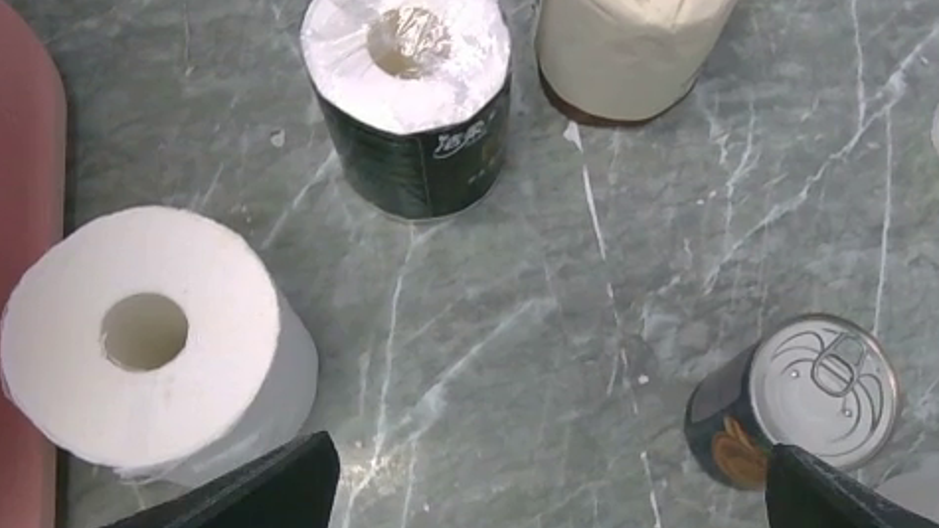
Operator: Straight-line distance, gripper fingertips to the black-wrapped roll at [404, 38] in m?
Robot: 0.288
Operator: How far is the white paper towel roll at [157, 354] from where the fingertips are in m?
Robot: 0.256
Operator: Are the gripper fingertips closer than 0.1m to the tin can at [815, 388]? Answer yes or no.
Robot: no
